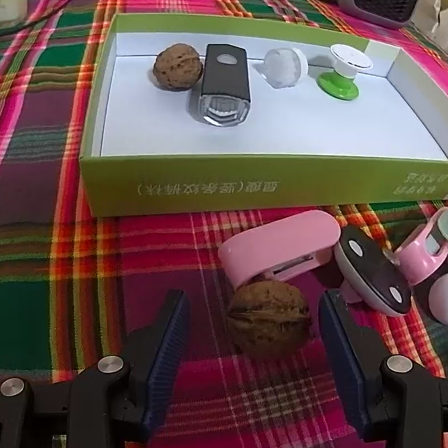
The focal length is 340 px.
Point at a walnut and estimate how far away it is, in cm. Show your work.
Pixel: (268, 318)
Edge pixels: (269, 280), (269, 359)
Size in pixels = 359 − 280 = 79 px
Physical size ≈ 2.7 cm
Depth = focal length × physical size ÷ size in pixels = 340 × 2.7 ÷ 79 = 11.6 cm
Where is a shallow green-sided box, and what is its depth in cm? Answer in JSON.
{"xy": [400, 141], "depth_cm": 22.5}
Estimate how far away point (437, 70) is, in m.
0.362
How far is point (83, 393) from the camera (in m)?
0.062
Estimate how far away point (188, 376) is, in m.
0.110
